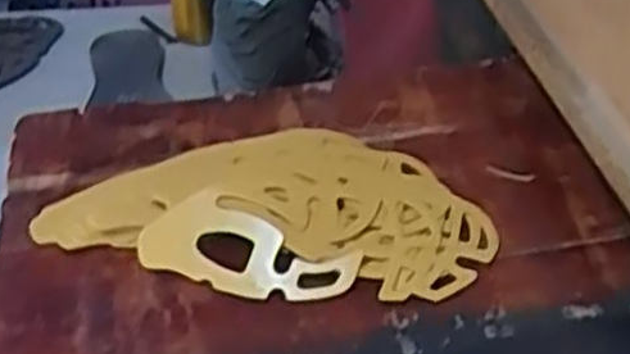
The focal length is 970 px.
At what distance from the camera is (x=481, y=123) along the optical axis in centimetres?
85.8

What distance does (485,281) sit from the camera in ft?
2.35

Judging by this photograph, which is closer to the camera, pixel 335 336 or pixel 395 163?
pixel 335 336

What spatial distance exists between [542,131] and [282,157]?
0.751 ft

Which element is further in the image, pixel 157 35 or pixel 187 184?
pixel 157 35

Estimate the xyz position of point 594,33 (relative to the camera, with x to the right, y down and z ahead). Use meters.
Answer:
(0.229, -0.117, 0.774)

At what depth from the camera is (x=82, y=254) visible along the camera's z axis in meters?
0.77

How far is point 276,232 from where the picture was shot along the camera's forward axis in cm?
72.8

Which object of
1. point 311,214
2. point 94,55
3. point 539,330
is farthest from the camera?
point 94,55

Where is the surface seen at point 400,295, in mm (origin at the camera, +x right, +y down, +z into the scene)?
(63, 86, 702)

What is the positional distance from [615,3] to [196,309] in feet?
1.26

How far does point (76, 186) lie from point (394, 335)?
32.0cm

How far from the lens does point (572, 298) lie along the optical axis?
2.272ft

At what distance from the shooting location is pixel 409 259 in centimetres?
72.5

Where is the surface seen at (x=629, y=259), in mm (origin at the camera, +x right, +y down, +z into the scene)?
(236, 62, 714)

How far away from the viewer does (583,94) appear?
2.461 feet

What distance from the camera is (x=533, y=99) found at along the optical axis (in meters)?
0.90

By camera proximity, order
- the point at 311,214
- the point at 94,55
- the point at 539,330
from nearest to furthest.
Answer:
the point at 539,330 → the point at 311,214 → the point at 94,55

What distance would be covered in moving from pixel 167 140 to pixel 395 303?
11.63 inches

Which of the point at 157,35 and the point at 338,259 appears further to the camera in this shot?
the point at 157,35

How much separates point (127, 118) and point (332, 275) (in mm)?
310

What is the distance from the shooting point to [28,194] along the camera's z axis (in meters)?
0.84

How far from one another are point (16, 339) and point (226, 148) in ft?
0.77
